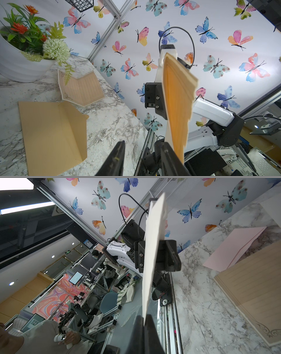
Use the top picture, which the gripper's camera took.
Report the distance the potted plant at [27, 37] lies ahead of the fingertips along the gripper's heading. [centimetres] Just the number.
23.2

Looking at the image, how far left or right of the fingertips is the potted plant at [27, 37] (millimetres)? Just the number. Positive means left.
+308

